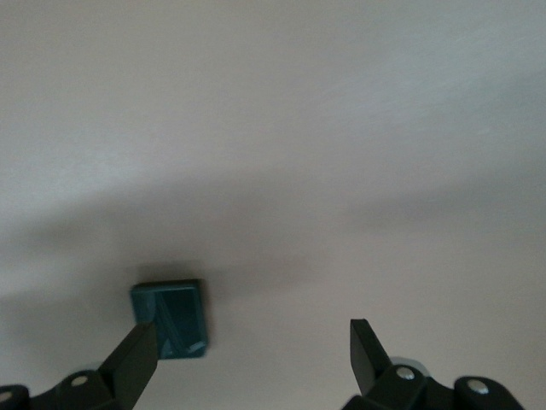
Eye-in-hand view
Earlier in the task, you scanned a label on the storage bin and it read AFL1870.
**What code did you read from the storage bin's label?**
AFL1870

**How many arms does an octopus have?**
Eight arms

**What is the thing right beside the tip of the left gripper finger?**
It's a small, dark teal, glossy block-like object with rounded corners, though exactly what it is isn't clear.

**How far away is the point at (175, 317) from the hand's fingertips? Roughly is fine.**
Looks like 20 cm.

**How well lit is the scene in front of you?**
Dim, with soft shadows

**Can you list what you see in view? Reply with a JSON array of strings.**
["dark teal rounded block-like object", "left black gripper finger", "right black gripper finger", "plain pale grey surface"]

